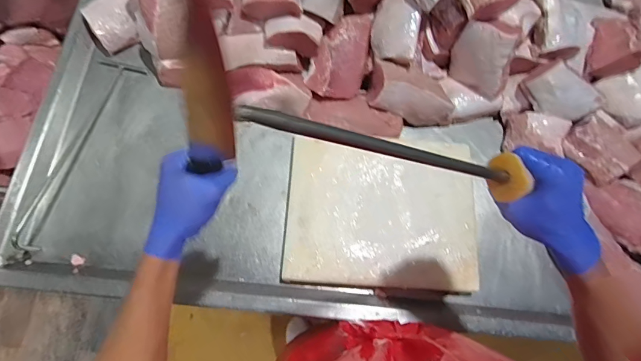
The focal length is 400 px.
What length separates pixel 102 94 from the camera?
822mm

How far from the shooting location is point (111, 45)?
833 mm

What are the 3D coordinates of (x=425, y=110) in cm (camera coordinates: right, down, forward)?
(21.4, -14.3, 80.0)

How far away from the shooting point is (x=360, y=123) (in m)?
0.802

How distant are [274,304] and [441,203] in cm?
35.7

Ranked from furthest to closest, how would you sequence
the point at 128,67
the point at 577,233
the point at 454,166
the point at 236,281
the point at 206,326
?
1. the point at 206,326
2. the point at 128,67
3. the point at 236,281
4. the point at 577,233
5. the point at 454,166

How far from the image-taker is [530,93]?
0.784m

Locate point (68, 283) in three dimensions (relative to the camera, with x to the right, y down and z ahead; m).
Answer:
(-0.432, 0.176, 0.704)

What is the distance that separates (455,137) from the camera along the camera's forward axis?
2.727 ft

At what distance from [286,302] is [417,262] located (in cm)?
24.8

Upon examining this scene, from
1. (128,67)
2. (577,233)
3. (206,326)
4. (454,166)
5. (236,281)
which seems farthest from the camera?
(206,326)

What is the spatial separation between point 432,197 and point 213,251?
42.1 centimetres

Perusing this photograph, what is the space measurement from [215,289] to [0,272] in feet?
1.192

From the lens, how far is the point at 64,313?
1.448 metres

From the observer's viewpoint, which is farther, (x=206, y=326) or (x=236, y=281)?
(x=206, y=326)

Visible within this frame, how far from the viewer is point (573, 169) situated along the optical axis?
399 mm

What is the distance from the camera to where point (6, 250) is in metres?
0.717

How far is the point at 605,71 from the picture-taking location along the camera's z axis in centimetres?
74.8

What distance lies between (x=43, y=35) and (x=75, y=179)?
91.4cm

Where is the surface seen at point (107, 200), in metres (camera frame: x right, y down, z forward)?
(-0.400, 0.038, 0.769)

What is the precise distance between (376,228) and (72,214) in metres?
0.560

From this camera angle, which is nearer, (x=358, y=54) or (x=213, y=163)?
(x=213, y=163)

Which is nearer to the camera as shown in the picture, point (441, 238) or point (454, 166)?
point (454, 166)
